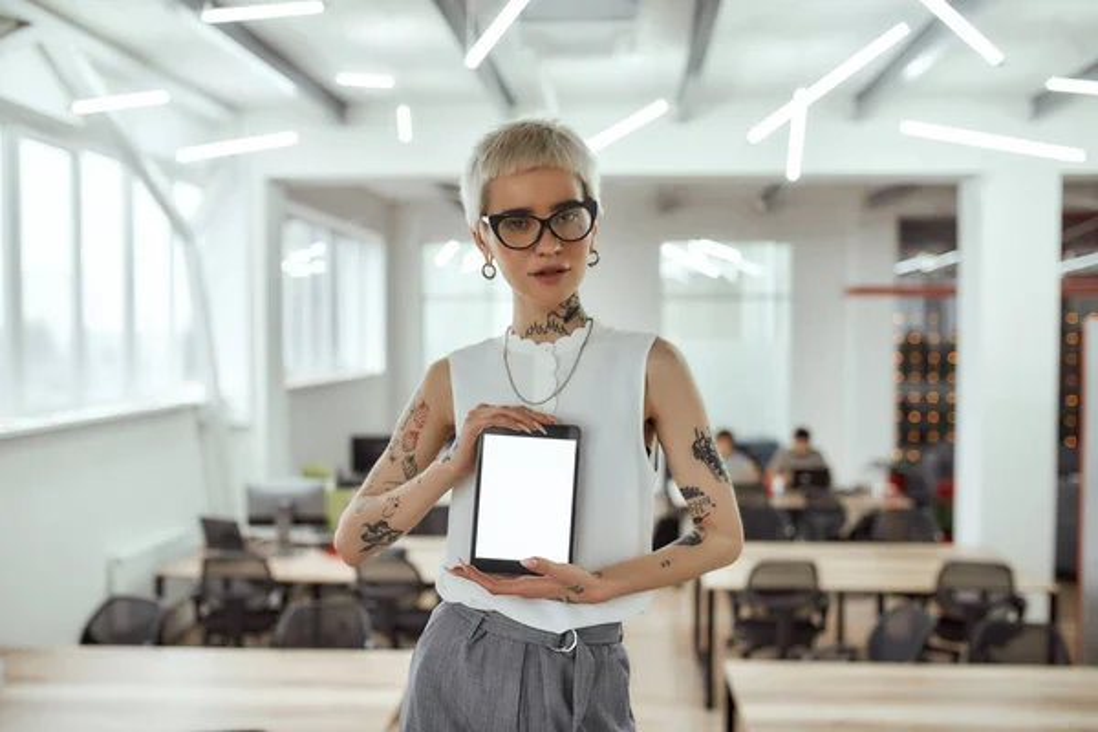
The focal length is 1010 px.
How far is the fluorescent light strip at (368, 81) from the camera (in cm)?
514.8
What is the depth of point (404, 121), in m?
5.87
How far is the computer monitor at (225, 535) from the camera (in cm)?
655.9
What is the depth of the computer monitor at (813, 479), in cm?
938.3
